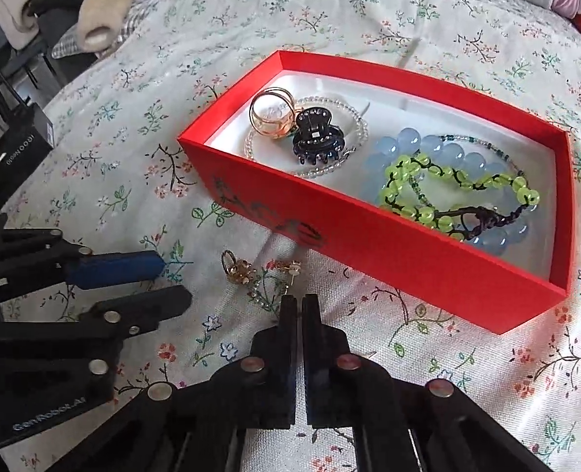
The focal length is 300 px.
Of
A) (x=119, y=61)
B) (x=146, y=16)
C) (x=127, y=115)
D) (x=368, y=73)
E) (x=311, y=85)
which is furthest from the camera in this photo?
(x=146, y=16)

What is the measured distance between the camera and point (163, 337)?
14.6cm

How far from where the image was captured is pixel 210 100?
24.4 cm

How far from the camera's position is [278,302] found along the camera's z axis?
148mm

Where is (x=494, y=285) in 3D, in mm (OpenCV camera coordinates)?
(71, 18, 86)

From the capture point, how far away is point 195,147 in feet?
0.44

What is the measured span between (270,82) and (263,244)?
0.10 m

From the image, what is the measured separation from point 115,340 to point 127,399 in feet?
0.16

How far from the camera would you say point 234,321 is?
14.8 cm

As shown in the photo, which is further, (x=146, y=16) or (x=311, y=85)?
(x=146, y=16)

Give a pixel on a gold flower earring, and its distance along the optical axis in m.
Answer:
(238, 269), 0.162 m

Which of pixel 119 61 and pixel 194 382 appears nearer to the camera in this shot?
pixel 194 382

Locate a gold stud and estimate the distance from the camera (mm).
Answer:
[288, 266], 157 mm

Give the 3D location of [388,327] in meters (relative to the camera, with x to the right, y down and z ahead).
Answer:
(0.044, 0.042, 0.125)

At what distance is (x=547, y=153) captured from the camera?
0.10 metres

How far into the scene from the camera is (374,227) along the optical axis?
10.4 centimetres

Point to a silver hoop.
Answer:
(265, 289)

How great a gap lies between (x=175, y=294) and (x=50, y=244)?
83 millimetres

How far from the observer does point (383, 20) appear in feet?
0.95

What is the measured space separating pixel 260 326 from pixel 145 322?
0.06m
